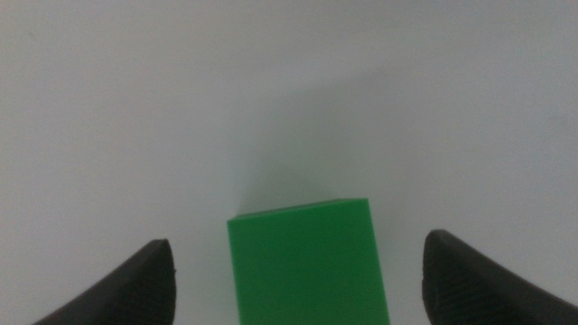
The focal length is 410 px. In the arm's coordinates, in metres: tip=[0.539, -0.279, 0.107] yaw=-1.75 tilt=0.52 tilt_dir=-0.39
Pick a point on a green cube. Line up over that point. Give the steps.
Green cube: at (310, 263)
Spot straight below the gripper: (295, 263)
Error right in the image ≈ 0.005 m
Error up in the image ≈ 0.000 m
Image right, in the arm's axes = (cos(yaw), sin(yaw)) = (cos(-1.75), sin(-1.75)) = (-0.178, -0.984)
Image up, in the arm's axes = (-sin(yaw), cos(yaw)) = (0.984, -0.178)
Move = error right * image right + error up * image up = 0.005 * (-0.178, -0.984) + 0.000 * (0.984, -0.178) = (-0.001, -0.005) m
Target = tip + move = (0.539, -0.279) + (-0.001, -0.005) = (0.538, -0.284) m
Length of the move = sqrt((-0.001)^2 + (-0.005)^2) = 0.005 m
Lined up before the move (within 0.02 m)? 0.005 < 0.02, so yes
